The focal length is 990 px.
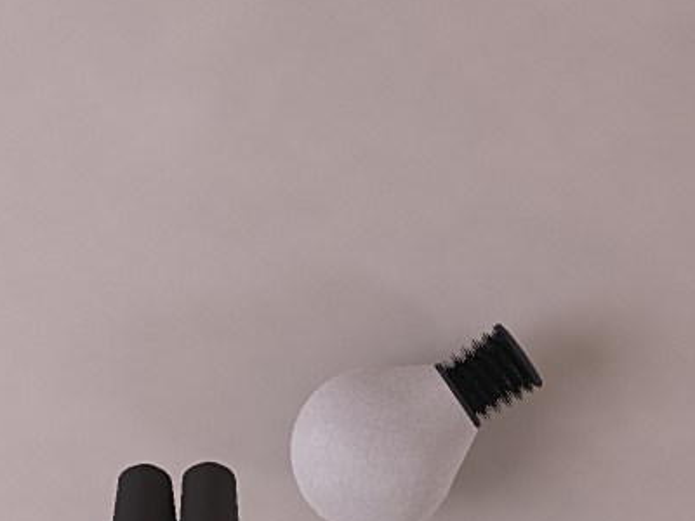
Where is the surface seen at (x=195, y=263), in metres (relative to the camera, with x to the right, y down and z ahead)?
(-0.036, 0.001, 0.231)

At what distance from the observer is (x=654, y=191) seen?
23.4cm

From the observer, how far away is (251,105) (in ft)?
0.755

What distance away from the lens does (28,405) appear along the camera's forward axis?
0.232 m

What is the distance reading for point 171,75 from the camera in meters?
0.229

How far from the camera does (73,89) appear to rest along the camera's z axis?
9.01 inches

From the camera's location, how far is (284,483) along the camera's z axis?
0.769ft

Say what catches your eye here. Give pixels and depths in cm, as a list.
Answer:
- bulb [400,435]: 20.0 cm

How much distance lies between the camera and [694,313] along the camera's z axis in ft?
0.772

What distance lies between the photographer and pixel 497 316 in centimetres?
23.4

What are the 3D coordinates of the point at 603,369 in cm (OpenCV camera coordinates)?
(5.9, 2.5, 23.5)
